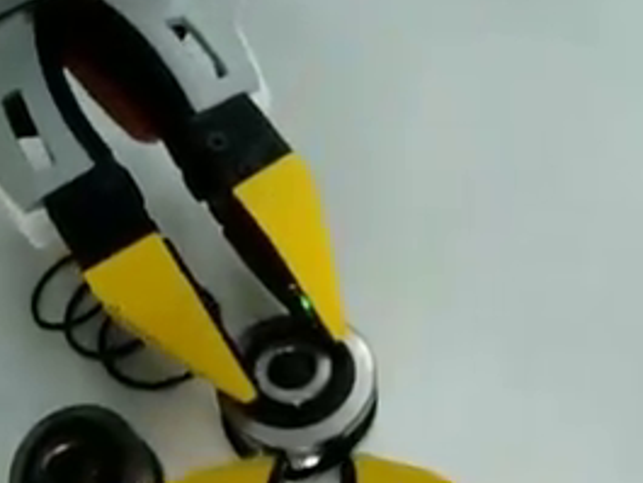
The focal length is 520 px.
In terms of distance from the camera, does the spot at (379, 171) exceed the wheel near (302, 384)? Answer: Yes.
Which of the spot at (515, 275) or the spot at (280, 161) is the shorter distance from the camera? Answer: The spot at (280, 161).
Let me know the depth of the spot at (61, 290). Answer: 0.185 m.
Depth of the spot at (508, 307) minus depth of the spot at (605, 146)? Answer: -0.055 m.
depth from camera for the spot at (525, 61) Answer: 0.280 m.
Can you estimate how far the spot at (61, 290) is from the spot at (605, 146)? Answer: 0.246 m.
